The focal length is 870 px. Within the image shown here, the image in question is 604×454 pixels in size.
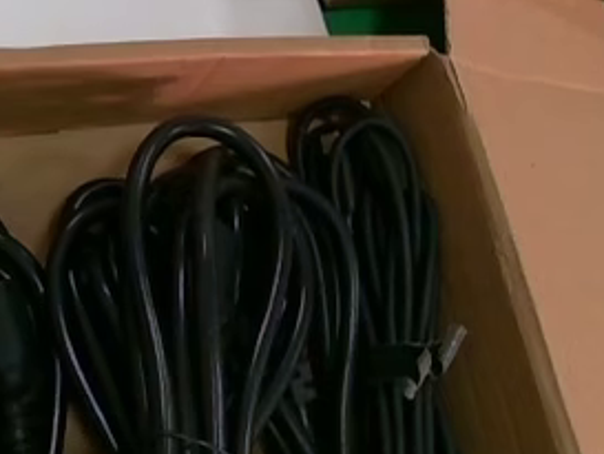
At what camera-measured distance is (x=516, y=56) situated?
344 mm

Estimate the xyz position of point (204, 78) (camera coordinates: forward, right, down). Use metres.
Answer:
(0.268, -0.031, -0.046)

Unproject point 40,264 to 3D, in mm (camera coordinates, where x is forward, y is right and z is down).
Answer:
(262, -81, 12)

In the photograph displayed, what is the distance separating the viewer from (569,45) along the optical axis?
381 millimetres

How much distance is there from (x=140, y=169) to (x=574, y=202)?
7.14 inches

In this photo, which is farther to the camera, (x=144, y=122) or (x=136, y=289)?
(x=144, y=122)

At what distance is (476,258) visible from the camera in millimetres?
294

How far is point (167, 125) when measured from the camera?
251 mm

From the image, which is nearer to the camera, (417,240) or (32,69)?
(32,69)

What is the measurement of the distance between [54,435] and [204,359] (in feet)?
0.158

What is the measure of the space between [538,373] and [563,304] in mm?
56

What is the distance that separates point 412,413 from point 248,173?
8.9cm

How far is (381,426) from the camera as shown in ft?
0.902

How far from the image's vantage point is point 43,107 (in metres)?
0.255

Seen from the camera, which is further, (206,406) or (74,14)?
(74,14)

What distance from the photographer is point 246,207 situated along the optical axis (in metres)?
0.263

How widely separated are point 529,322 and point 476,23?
113 mm

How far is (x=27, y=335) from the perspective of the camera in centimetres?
23.5

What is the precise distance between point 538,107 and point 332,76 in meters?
0.093

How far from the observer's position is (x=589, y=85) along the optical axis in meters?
0.386

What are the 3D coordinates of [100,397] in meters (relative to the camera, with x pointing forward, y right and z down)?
(0.244, -0.057, 0.048)
